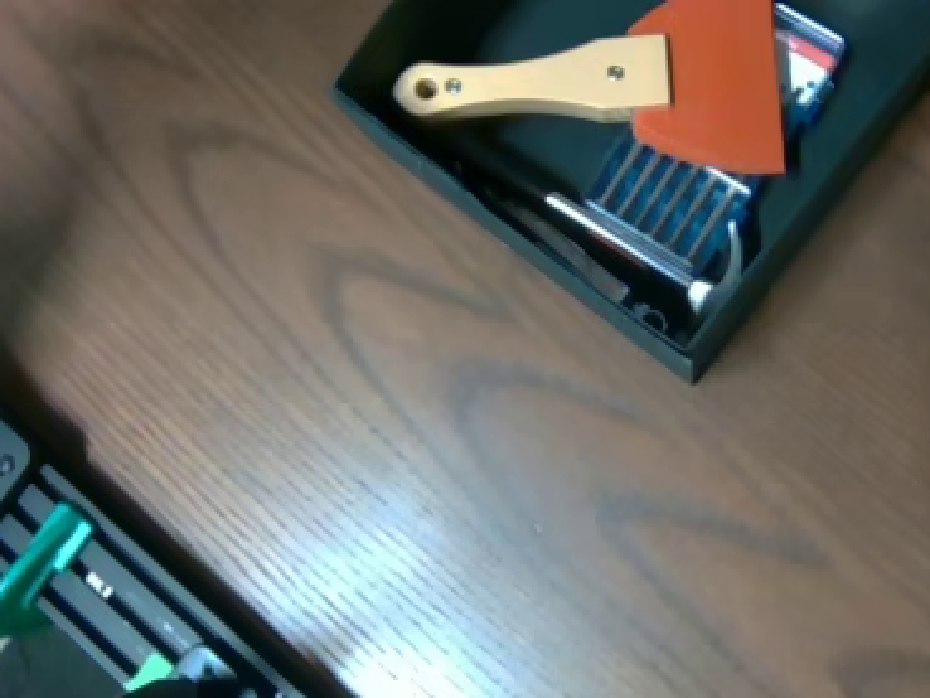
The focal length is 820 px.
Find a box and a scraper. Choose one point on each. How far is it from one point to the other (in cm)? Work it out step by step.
Box: pixel (490, 162), depth ≈ 40.1 cm
Scraper: pixel (681, 76), depth ≈ 37.8 cm
Difference across the image ≈ 9.7 cm
Depth difference = 40.1 - 37.8 = 2.3 cm
Distance = √(difference across the image² + depth difference²) = √(9.7² + 2.3²) = 10.0 cm
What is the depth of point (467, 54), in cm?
41.5
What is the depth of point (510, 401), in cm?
41.4
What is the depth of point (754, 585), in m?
0.395
